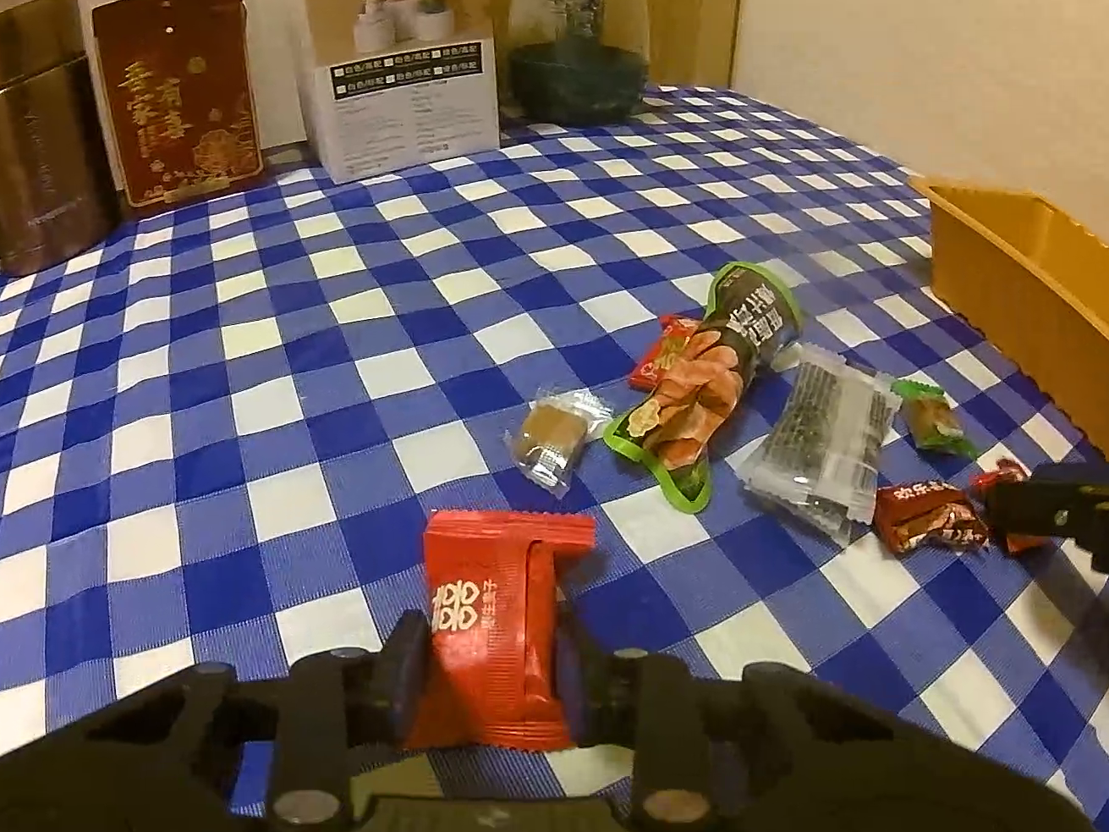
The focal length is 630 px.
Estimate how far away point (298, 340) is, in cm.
27.3
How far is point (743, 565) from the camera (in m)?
0.188
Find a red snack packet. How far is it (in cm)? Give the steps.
Position in the image: (491, 564)
Opposite edges: (490, 744), (511, 513)
Span in the image = sqrt((511 - 490)**2 + (744 - 513)**2) = 232 px
True span ~ 5.8 cm
Distance = focal length * true span / span in the image = 630 * 5.8 / 232 = 15.8 cm
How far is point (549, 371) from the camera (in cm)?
25.6
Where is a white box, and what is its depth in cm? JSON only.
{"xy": [392, 60], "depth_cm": 36.3}
